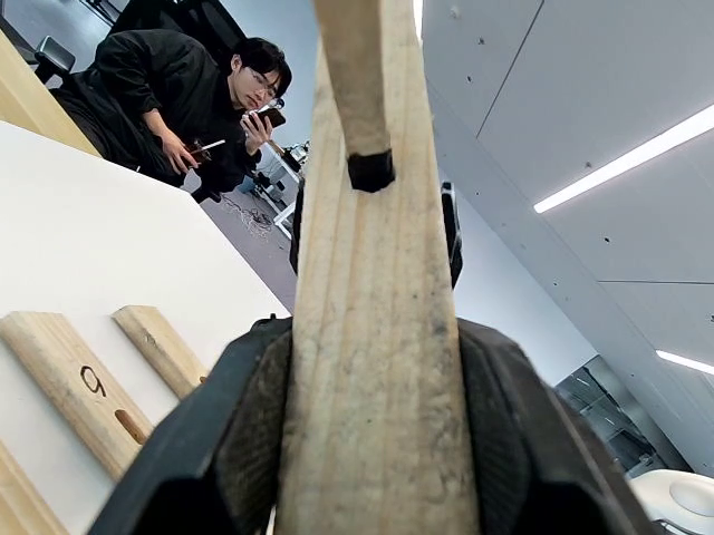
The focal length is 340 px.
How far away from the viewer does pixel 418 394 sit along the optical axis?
0.072m

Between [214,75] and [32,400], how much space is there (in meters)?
1.183

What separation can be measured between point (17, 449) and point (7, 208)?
9.46 inches

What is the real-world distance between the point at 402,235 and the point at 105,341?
1.095 feet

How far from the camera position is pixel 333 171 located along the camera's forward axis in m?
0.096

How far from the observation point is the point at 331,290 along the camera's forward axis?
84 mm

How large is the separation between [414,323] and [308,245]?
0.115ft

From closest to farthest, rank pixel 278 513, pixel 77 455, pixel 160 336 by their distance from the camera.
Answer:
pixel 278 513 → pixel 77 455 → pixel 160 336

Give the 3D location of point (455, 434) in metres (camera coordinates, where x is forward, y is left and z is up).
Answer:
(0.069, -0.018, -0.029)

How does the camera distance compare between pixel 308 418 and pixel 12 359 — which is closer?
pixel 308 418

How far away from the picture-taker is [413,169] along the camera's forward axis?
9.4 centimetres

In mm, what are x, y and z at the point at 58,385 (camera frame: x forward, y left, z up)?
(231, 212, -64)

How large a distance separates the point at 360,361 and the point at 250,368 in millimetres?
24

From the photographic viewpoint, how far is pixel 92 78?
0.950 m

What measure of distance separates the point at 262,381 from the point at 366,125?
61 millimetres

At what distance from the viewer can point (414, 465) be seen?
0.223ft

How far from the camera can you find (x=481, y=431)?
0.065 m

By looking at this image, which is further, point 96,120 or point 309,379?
point 96,120

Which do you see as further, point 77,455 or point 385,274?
point 77,455

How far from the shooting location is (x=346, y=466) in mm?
69

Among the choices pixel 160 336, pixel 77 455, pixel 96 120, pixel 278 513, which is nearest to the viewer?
pixel 278 513

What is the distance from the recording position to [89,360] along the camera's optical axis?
0.266m

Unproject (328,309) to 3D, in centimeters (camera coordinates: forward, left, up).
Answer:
(8.2, 0.9, -0.4)
